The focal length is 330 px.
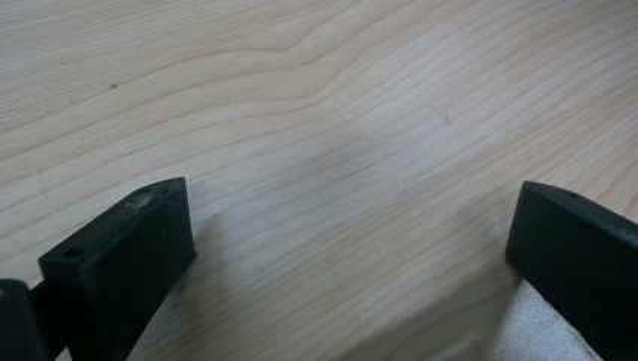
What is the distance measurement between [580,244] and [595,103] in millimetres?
84

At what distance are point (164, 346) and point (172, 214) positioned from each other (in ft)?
0.123

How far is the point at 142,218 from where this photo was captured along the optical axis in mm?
67

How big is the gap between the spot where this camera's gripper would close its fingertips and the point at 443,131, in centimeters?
4.2

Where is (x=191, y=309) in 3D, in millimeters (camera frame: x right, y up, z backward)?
(-35, -36, -90)

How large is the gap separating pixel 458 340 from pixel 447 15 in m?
0.126

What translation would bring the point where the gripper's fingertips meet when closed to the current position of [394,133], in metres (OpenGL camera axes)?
(0.017, 0.024, 0.000)

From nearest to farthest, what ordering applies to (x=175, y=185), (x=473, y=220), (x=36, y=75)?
1. (x=175, y=185)
2. (x=473, y=220)
3. (x=36, y=75)

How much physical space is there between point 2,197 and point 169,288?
73 mm

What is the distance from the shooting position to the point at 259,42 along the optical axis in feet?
0.432

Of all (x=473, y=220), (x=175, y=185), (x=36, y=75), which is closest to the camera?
(x=175, y=185)

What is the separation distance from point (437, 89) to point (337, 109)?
39mm

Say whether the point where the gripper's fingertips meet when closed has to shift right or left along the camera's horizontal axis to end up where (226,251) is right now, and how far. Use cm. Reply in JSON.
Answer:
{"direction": "left", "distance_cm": 3.7}

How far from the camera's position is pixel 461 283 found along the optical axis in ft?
0.306

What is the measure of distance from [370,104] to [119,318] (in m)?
0.097

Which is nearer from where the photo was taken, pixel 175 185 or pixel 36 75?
pixel 175 185

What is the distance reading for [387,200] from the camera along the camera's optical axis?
0.339ft

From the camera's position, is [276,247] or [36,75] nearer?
[276,247]

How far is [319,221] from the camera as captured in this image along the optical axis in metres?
0.100

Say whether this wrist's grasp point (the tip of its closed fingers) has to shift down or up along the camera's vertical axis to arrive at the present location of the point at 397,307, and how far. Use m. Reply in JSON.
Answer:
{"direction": "down", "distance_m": 0.028}

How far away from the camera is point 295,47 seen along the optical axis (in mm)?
130

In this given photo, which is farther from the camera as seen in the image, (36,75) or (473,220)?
(36,75)

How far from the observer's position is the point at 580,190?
0.106m

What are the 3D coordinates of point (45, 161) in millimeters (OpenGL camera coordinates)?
(-91, 6, -108)

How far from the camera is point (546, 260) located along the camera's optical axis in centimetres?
7.4

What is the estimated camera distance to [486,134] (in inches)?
4.49

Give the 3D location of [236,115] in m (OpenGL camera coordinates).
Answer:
(-0.029, 0.023, -0.117)
